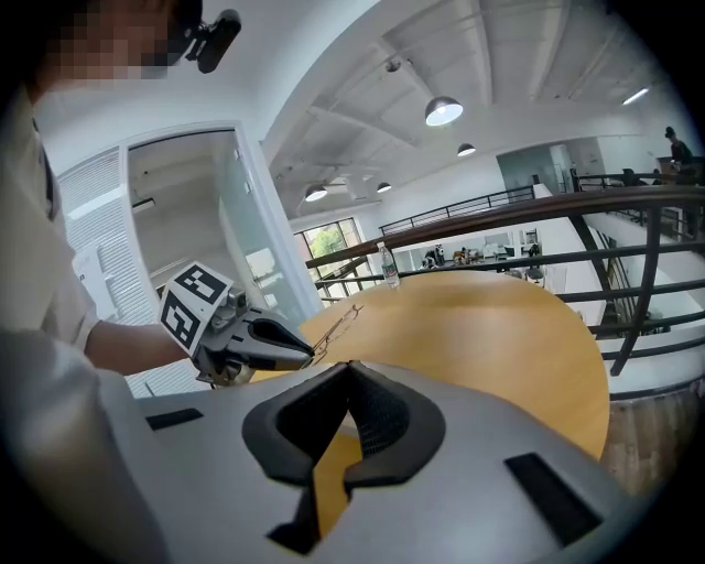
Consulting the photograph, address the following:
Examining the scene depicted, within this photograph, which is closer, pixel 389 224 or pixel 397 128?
pixel 397 128

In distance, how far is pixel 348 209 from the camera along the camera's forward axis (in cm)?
575.3

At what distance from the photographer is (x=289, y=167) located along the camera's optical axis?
354.0 centimetres

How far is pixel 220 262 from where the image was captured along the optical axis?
10.344ft

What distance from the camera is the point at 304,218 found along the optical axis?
14.356 ft

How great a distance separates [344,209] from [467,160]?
14.920ft

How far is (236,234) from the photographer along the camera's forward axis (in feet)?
5.719

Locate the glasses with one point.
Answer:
(336, 324)

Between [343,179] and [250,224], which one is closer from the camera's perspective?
[250,224]

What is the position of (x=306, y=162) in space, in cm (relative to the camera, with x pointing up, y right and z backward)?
(298.3, -118.1, -371.5)

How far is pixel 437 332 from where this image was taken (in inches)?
15.87

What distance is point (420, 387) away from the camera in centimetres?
6.6

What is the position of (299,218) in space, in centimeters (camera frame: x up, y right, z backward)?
(161.2, -145.3, -426.6)

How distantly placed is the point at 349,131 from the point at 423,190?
356.3 centimetres

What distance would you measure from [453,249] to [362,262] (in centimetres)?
416.3

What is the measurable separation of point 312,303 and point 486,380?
4.228 ft

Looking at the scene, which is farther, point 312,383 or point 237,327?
point 237,327

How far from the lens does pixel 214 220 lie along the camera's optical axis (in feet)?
9.838
